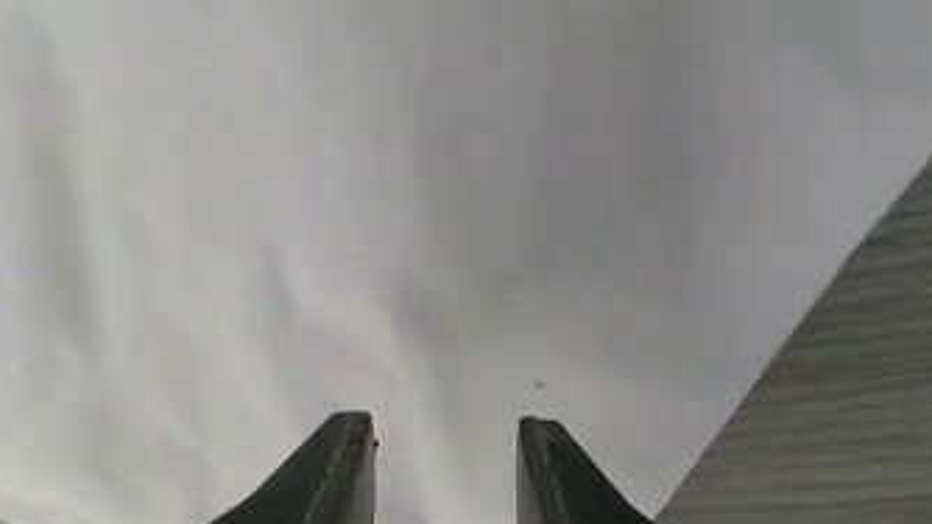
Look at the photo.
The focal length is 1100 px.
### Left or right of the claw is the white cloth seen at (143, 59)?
Left.

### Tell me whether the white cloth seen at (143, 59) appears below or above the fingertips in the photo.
Above.

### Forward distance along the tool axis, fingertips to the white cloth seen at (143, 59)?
Approx. 47mm.

